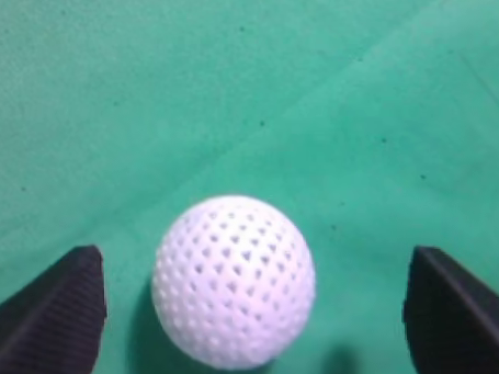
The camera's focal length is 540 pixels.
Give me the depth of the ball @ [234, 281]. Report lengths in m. About 0.120 m from the camera.
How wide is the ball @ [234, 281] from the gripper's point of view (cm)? About 3.9 cm.
